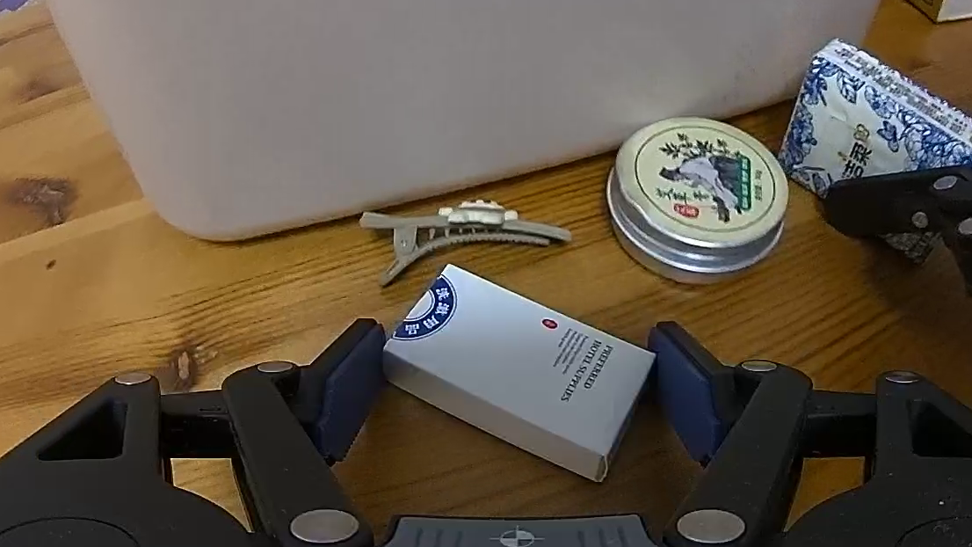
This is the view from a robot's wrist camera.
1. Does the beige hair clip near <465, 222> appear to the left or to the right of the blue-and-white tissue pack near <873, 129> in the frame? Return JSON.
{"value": "left"}
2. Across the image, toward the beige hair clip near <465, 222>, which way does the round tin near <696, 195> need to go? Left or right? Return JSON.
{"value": "left"}
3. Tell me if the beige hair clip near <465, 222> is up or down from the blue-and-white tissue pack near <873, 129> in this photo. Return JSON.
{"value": "down"}
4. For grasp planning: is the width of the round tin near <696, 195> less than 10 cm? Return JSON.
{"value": true}
